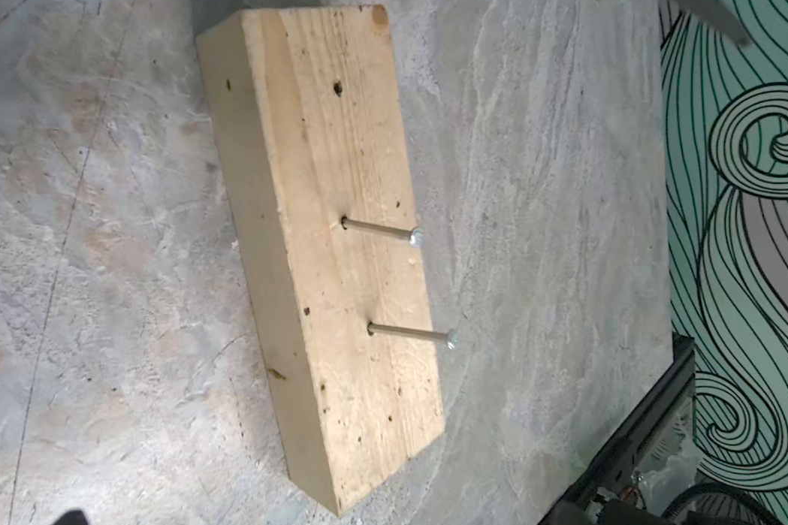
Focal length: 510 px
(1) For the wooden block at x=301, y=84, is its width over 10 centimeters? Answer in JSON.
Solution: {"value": false}
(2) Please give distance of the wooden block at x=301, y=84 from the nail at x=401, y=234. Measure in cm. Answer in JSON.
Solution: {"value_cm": 7.8}
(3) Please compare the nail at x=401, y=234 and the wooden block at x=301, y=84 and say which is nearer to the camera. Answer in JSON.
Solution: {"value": "wooden block"}
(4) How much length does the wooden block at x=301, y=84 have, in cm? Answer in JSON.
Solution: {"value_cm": 19.8}
